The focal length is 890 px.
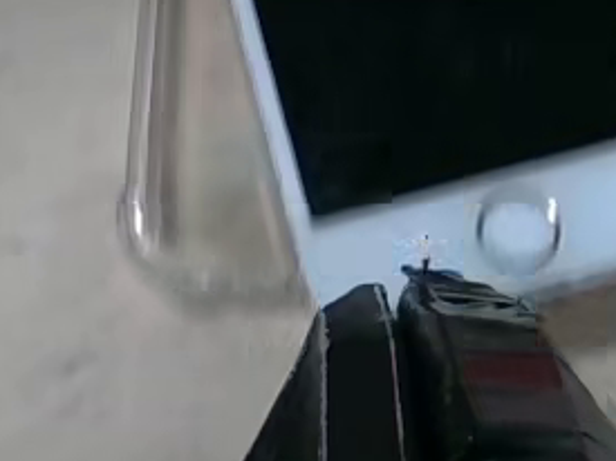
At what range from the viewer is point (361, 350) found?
76 millimetres

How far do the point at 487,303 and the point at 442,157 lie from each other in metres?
0.036

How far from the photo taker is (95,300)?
0.125 meters

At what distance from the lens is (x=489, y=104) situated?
11.9 cm

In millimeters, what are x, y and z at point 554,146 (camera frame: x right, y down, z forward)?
(33, -11, 117)

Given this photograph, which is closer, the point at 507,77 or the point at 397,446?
the point at 397,446

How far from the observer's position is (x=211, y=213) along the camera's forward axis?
12.9 centimetres

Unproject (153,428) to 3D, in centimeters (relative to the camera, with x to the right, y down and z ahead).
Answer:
(-2.1, 2.7, 11.9)

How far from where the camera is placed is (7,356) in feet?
0.400

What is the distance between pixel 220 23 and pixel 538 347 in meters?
0.084

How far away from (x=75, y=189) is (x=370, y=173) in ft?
0.147

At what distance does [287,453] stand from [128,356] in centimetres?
6.0

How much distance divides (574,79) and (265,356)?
0.187 ft

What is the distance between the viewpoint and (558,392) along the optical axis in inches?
2.73

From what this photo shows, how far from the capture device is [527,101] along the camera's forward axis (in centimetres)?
11.9

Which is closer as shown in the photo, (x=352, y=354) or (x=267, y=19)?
(x=352, y=354)

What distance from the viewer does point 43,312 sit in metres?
0.124

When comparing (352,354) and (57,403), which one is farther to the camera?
(57,403)

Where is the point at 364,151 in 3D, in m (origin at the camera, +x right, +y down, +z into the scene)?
(0.007, -0.010, 0.117)

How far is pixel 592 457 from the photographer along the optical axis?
6.3 centimetres
